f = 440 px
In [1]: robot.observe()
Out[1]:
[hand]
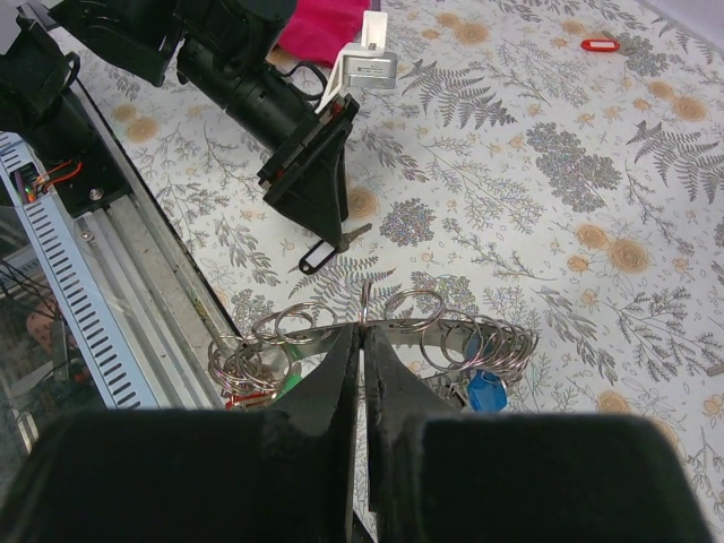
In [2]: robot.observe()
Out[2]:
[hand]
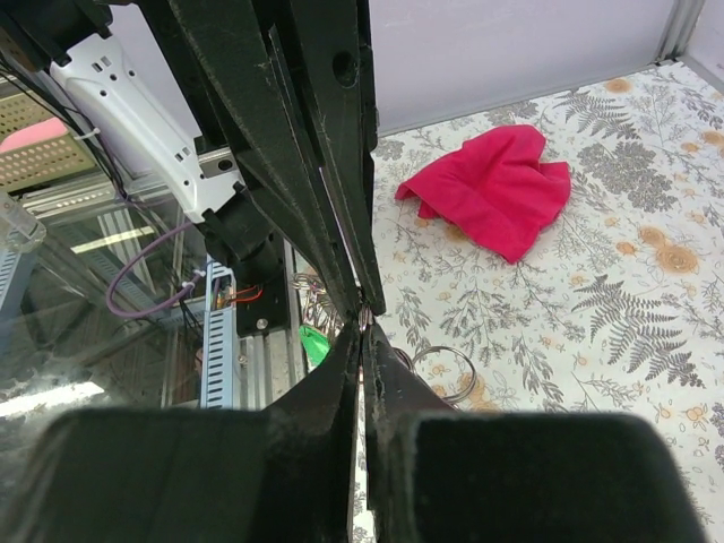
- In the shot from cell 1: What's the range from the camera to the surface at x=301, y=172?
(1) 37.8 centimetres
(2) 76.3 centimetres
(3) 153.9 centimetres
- (1) 37.8 centimetres
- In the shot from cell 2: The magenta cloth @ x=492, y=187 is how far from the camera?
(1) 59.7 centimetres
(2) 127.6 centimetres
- (1) 59.7 centimetres
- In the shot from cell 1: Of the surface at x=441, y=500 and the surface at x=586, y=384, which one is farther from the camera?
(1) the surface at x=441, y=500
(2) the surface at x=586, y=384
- (2) the surface at x=586, y=384
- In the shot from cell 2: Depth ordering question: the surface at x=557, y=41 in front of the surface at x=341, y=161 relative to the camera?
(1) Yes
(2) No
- (2) No
